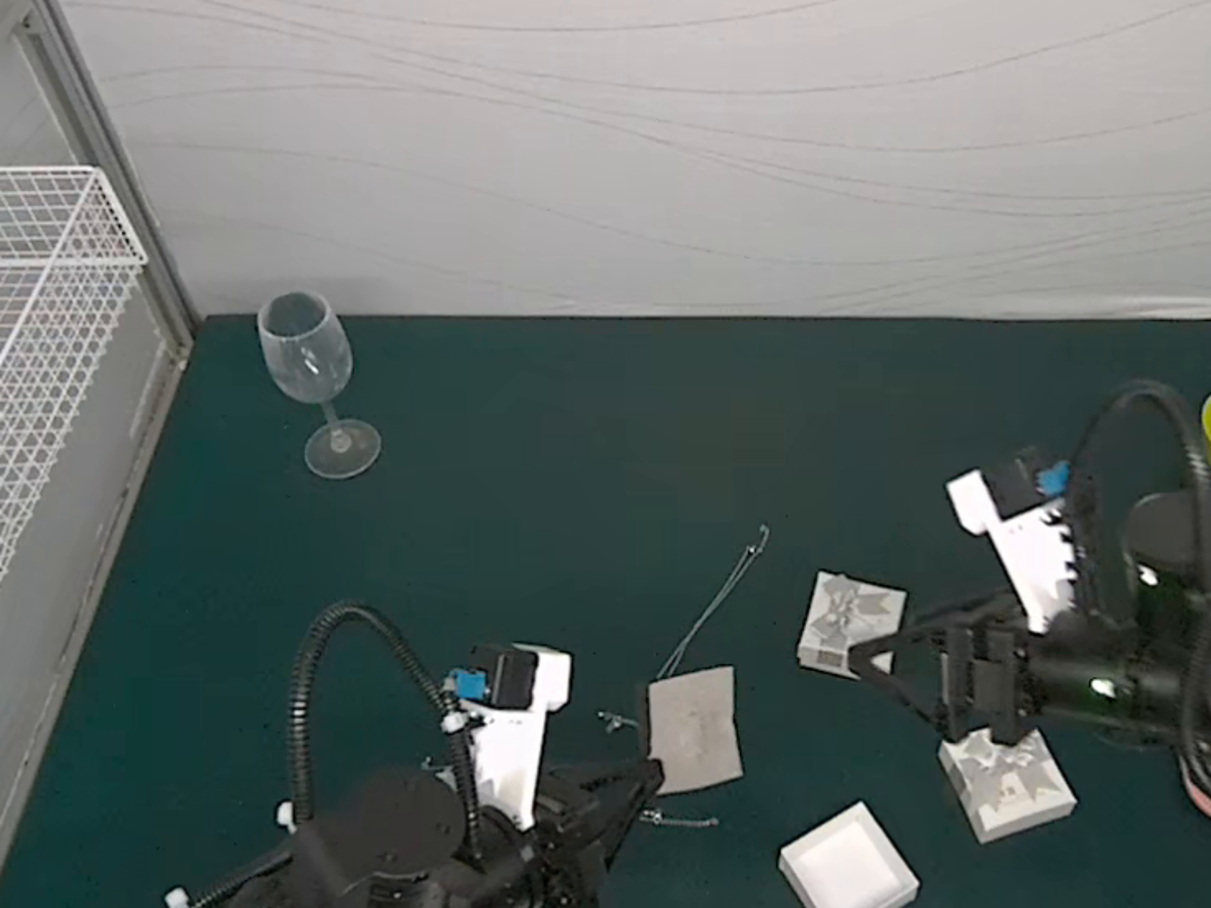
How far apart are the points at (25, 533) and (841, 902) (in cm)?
58.9
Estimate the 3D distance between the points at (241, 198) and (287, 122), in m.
0.11
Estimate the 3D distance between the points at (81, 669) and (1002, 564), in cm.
77.7
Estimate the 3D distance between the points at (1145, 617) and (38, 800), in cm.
82.9
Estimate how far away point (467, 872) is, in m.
0.53
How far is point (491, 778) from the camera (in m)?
0.64
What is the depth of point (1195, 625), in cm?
54.9
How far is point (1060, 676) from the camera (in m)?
0.62
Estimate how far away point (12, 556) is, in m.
0.67
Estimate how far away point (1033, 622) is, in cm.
63.4
